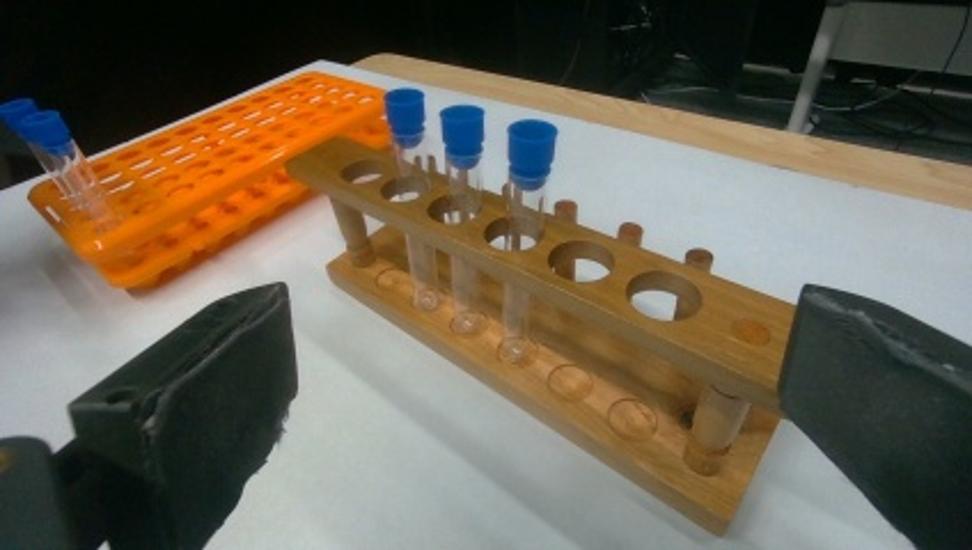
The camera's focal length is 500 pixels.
Getting the blue cap seen at (530,131) to the orange rack seen at (198,182) means moving it which way on screen, right or left? Answer in JSON.
=> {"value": "left"}
To reach the blue-capped tube seen at (402,99), which way would the wooden six-hole tube stand seen at (649,386) need to slide across the image, right or left? Answer in JSON.
=> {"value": "left"}
The orange rack seen at (198,182) is the goal; which way does the blue-capped tube seen at (402,99) move relative to the camera: farther or closer? Answer in JSON.
=> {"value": "farther"}
To place the orange rack seen at (198,182) at the wooden six-hole tube stand seen at (649,386), would a person move it down or up in the picture? Answer in JSON.
=> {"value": "down"}
In the image, should the blue-capped tube seen at (402,99) move up or down to reach the wooden six-hole tube stand seen at (649,386)? Answer in JSON.
=> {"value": "down"}
